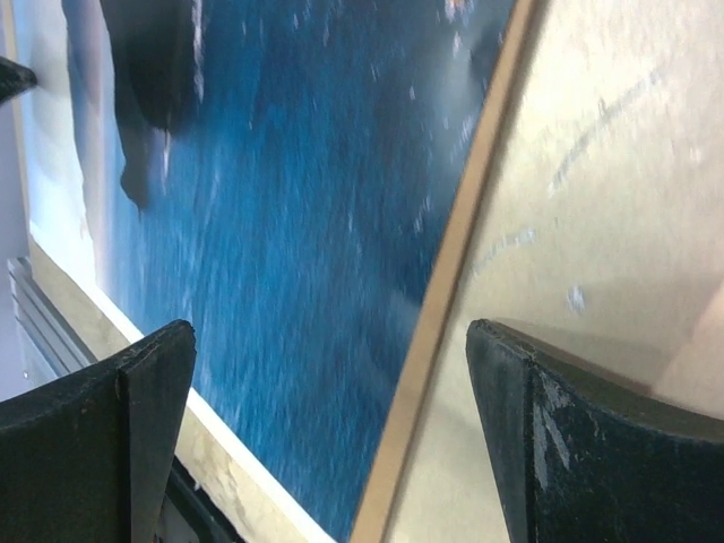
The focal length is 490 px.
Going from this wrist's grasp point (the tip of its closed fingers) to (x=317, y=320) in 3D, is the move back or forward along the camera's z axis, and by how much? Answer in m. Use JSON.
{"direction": "forward", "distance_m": 0.049}

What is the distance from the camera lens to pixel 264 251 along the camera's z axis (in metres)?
0.212

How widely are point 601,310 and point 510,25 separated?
0.076m

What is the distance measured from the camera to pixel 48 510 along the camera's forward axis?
70 mm

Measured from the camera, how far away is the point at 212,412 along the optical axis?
0.277m

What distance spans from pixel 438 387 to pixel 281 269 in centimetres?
8.2

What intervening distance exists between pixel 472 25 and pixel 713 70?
5.7 centimetres

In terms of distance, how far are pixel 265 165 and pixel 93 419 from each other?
135 millimetres

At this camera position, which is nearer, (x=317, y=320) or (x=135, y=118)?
(x=317, y=320)

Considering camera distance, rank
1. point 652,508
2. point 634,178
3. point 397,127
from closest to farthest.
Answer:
point 652,508
point 634,178
point 397,127

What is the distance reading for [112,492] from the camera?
3.60 inches

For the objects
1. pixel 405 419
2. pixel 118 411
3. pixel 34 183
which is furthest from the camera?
pixel 34 183

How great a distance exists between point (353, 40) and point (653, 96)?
0.089 metres

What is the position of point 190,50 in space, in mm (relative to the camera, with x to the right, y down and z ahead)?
(-77, -99, 217)

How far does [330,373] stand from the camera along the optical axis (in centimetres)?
20.0

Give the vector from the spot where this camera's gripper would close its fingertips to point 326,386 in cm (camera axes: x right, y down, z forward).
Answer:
(-0.5, 3.0, 5.5)

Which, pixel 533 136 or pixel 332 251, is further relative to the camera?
pixel 332 251

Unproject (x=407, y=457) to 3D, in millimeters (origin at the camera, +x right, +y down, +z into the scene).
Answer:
(17, 70, 185)

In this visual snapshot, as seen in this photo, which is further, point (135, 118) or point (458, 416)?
point (135, 118)

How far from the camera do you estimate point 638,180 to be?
117 mm

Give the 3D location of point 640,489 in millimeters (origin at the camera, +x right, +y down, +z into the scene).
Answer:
(38, 29, 67)

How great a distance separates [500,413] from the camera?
122 millimetres

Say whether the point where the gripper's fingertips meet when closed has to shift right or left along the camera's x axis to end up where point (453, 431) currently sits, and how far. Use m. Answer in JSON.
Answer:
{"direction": "right", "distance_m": 0.041}

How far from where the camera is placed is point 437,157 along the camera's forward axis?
5.83 inches

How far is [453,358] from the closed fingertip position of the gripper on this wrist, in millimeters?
42

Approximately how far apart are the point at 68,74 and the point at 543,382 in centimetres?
34.8

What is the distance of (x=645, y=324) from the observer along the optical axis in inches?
4.82
